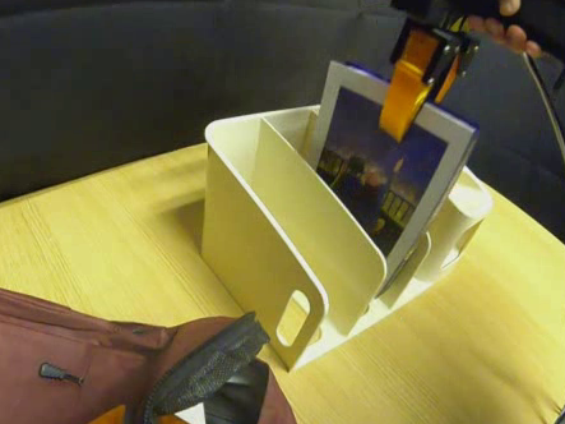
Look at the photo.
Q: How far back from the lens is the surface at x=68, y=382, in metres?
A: 0.262m
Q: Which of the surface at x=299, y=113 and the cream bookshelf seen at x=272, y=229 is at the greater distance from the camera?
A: the surface at x=299, y=113
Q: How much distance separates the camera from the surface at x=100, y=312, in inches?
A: 16.8in
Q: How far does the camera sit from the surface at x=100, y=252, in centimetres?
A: 49.5cm
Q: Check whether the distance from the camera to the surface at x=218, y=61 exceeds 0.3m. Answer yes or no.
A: yes
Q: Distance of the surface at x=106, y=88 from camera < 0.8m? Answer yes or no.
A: yes
